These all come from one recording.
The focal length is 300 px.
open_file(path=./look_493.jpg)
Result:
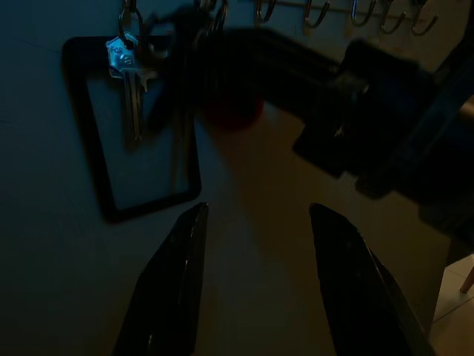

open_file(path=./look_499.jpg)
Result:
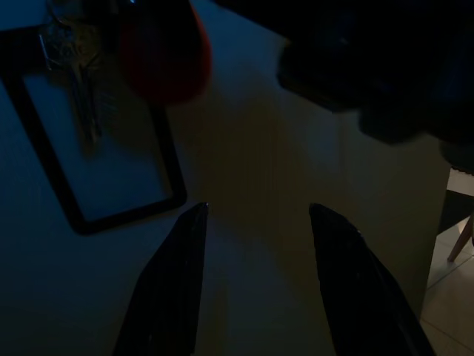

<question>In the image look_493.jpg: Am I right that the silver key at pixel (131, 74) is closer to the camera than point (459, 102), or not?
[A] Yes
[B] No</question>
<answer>[B]</answer>
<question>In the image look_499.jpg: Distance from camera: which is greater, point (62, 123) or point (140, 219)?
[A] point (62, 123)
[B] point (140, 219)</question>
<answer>[B]</answer>
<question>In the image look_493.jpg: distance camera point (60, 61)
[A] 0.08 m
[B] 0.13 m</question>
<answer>[B]</answer>
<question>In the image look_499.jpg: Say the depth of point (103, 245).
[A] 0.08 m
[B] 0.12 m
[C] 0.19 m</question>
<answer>[C]</answer>
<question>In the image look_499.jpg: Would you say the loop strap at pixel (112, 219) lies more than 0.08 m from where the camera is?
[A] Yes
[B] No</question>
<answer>[A]</answer>
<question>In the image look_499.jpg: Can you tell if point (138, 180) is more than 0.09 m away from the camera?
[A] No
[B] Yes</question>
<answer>[B]</answer>
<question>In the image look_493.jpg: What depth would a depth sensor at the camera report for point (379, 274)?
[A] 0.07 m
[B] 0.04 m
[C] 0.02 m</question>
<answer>[A]</answer>
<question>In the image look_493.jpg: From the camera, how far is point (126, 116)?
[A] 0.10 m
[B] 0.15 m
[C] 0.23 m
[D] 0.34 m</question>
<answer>[B]</answer>
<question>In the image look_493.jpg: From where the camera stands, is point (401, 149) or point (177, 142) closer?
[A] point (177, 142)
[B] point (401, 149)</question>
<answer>[B]</answer>
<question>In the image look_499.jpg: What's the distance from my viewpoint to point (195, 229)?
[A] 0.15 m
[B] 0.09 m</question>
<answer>[B]</answer>
